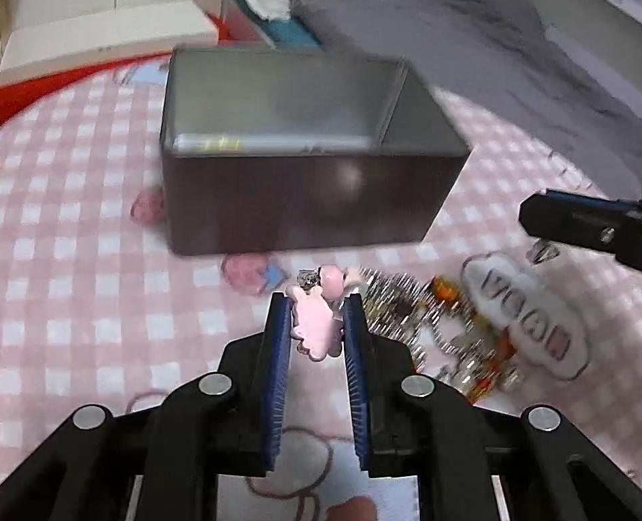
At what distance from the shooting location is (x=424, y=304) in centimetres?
20.7

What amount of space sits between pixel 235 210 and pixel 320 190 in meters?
0.038

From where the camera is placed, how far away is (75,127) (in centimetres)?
23.2

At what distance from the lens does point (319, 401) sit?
0.552 ft

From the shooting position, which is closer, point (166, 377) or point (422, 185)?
point (166, 377)

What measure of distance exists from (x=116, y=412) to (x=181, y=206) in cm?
9.2

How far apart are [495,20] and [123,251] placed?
1.456 meters

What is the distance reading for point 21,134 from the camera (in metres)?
0.218

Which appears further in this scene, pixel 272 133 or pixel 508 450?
pixel 272 133

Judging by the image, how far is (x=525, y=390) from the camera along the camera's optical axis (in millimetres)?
187

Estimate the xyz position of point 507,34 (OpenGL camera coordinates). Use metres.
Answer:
(0.621, 0.721, -1.116)

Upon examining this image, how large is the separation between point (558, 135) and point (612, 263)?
0.658 meters

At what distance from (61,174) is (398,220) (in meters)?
0.195

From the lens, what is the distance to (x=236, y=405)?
0.260 feet

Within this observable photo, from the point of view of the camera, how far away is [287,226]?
0.641ft

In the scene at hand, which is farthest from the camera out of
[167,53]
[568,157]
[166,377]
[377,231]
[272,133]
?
[167,53]

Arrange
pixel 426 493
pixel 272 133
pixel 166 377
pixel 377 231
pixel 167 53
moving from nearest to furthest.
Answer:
pixel 426 493 < pixel 166 377 < pixel 377 231 < pixel 272 133 < pixel 167 53

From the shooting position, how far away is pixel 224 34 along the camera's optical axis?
114.1cm

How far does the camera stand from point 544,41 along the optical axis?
1.226 m

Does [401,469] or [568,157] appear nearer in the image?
[401,469]

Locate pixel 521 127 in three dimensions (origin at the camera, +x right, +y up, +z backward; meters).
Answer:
(0.427, 0.271, -0.775)

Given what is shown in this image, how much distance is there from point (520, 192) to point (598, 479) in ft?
0.898

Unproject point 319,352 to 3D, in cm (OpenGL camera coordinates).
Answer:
(0.0, -2.8, -12.2)
